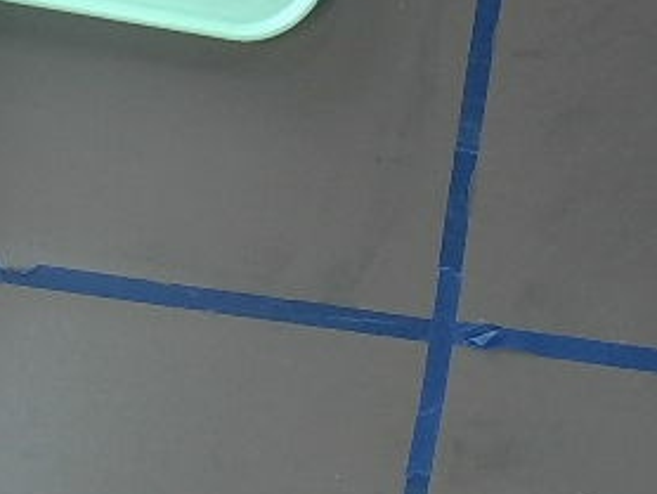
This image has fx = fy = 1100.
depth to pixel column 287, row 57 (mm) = 462
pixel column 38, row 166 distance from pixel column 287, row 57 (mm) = 113
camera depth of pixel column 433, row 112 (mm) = 465
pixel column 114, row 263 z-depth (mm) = 457
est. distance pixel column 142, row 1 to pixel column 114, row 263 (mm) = 109
